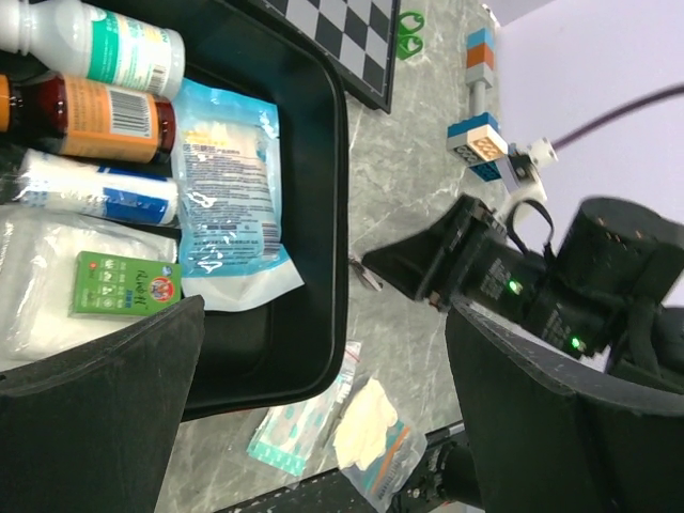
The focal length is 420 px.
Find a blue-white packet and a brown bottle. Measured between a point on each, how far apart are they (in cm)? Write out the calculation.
Blue-white packet: pixel (236, 262), depth ≈ 30.9 cm
Brown bottle: pixel (62, 114), depth ≈ 21.9 cm
Gap across the image ≈ 10.6 cm
Depth gap = 30.9 − 21.9 = 9.0 cm
Total distance = √(gap across the image² + depth gap²) = √(10.6² + 9.0²) = 13.9 cm
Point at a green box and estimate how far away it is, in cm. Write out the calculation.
Pixel: (114, 285)
Opposite edges: (125, 316), (128, 258)
Apparent size = √((128 − 125)² + (316 − 258)²) = 58 px
Actual size ≈ 3.4 cm
Depth = focal length × actual size ÷ apparent size = 420 × 3.4 ÷ 58 = 24.6 cm
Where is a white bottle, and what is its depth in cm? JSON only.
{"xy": [79, 40], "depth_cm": 22.8}
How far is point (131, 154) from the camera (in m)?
0.253
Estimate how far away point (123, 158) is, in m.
0.256
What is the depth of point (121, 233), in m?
0.262
